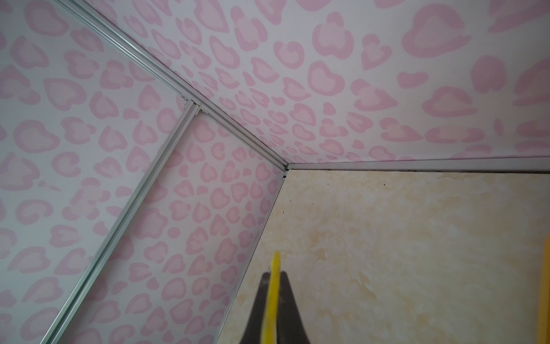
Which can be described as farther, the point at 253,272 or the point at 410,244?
the point at 253,272

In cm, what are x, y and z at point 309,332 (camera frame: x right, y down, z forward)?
(7.5, 31.4, 40.5)

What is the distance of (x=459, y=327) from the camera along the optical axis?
260 mm

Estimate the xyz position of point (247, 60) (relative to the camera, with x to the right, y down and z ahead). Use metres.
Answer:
(-0.054, -0.219, 0.400)

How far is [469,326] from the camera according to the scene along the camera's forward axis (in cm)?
25.4

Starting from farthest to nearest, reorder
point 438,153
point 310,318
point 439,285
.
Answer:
1. point 310,318
2. point 438,153
3. point 439,285

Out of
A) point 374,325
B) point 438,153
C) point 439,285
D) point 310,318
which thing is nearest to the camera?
point 439,285

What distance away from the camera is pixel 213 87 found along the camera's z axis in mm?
543

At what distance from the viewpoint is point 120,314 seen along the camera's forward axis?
54.4 cm

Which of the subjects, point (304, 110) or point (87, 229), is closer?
point (304, 110)

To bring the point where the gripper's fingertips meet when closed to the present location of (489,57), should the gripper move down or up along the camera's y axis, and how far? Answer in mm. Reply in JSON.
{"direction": "up", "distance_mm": 175}

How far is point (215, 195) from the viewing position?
679 mm

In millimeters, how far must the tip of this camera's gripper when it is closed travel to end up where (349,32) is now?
309

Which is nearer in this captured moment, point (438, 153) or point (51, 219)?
point (438, 153)

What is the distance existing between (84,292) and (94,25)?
615 millimetres

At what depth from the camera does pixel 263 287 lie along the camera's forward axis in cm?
8.4

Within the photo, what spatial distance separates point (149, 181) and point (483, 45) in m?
0.687

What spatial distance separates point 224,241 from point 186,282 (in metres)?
0.165

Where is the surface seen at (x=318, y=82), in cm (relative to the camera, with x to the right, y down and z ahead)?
(8.6, -16.0, 36.6)

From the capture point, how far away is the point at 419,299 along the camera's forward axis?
30.2cm

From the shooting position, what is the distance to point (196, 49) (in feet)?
1.448

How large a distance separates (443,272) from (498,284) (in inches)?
2.20

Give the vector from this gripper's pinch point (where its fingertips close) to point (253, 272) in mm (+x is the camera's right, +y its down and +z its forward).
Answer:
(-62, 249, 525)

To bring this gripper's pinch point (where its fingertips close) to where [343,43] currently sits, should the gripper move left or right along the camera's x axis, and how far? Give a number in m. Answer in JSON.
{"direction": "right", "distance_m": 0.103}

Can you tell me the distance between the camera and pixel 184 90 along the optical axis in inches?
23.03

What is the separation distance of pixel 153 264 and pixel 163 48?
572mm

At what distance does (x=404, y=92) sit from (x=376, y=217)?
0.765ft
